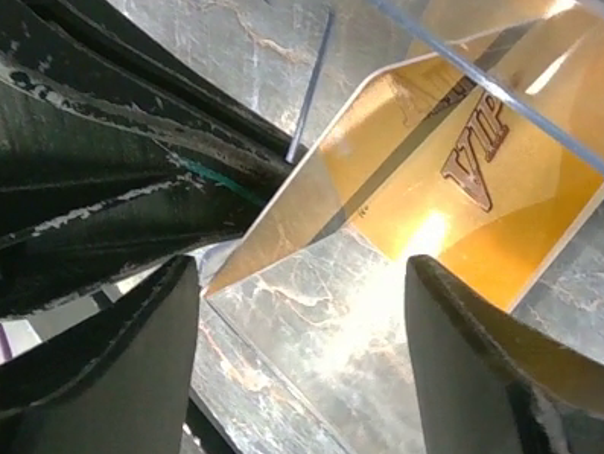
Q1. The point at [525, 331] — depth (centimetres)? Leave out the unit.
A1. 9.8

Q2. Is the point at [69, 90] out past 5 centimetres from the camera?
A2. Yes

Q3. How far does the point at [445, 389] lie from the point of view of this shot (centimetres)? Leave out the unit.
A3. 10.2

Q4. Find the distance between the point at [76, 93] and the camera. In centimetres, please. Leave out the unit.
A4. 10.9

